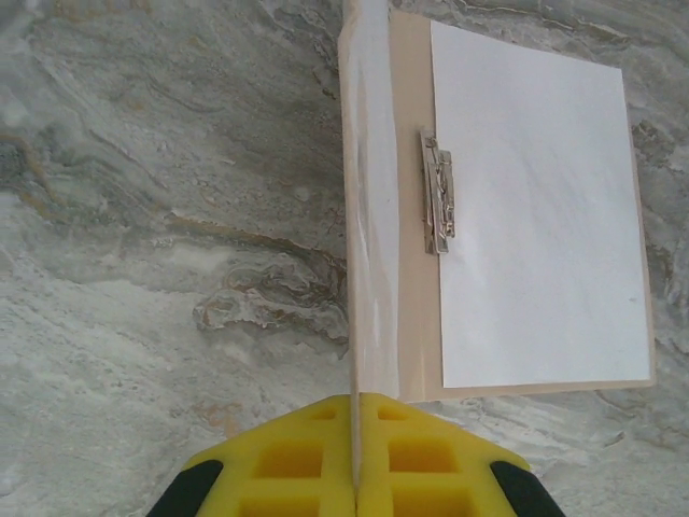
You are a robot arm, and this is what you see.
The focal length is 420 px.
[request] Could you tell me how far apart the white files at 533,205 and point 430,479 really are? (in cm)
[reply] Somewhere around 34 cm.
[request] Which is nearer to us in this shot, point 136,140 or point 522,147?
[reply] Point 136,140, I think.
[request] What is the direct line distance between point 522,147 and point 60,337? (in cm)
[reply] Roughly 37 cm in a straight line.
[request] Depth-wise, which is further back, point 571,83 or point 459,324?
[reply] The more distant is point 571,83.
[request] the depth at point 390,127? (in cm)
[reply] 32 cm from the camera.
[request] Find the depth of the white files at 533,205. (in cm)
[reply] Its depth is about 36 cm.
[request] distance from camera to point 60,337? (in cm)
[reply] It's 24 cm away.
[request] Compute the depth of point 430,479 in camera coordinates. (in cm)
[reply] About 6 cm from the camera.
